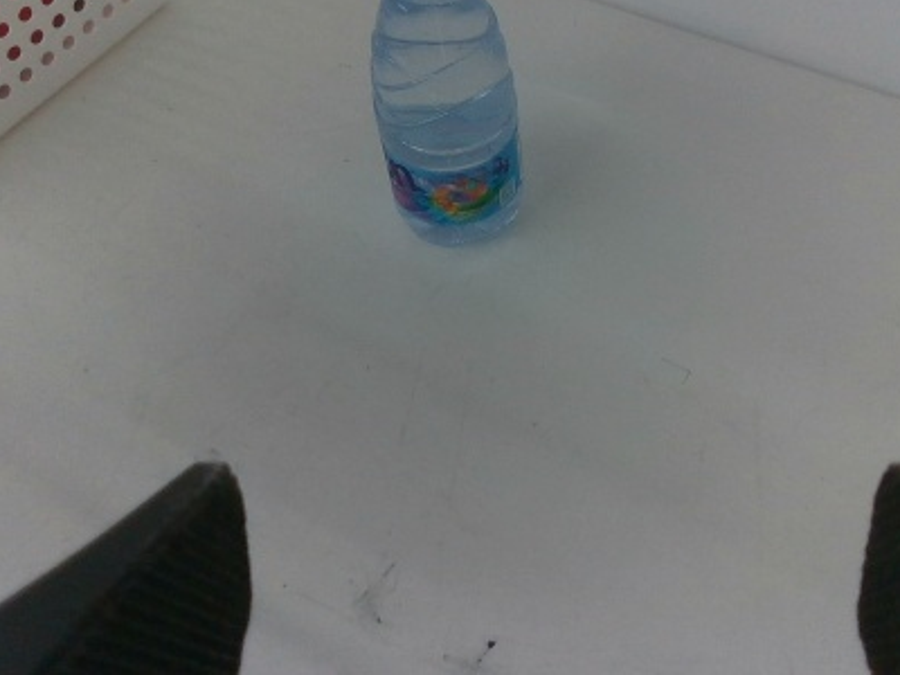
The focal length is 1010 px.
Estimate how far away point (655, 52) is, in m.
0.590
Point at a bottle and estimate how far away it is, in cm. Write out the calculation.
Location: (446, 115)
Endpoints: (375, 87), (508, 63)
Apparent size = √((508 − 375)² + (87 − 63)²) = 135 px
Actual size ≈ 5.8 cm
Depth = focal length × actual size / apparent size = 1010 × 5.8 / 135 = 43.4 cm
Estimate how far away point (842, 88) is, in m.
0.569
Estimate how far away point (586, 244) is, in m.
0.507
